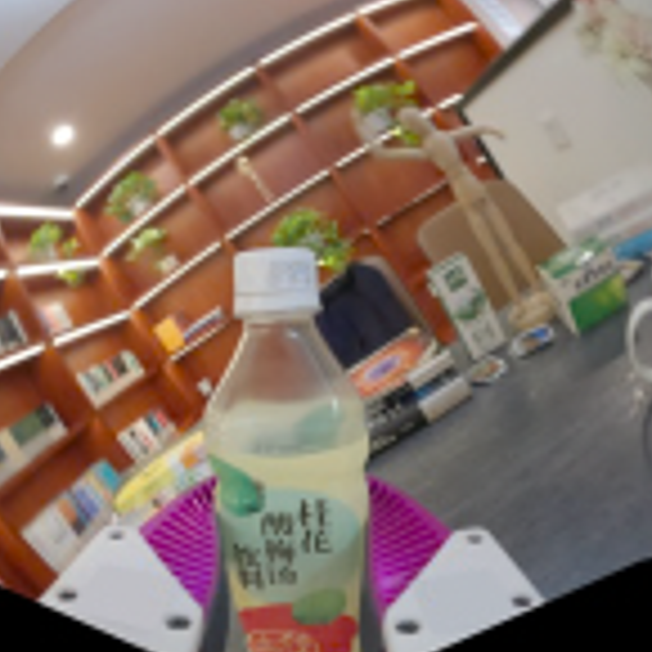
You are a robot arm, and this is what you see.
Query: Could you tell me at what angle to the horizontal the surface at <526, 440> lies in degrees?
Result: 0
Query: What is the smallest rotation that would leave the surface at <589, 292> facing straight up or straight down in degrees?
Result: 90
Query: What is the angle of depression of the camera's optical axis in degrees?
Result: 10
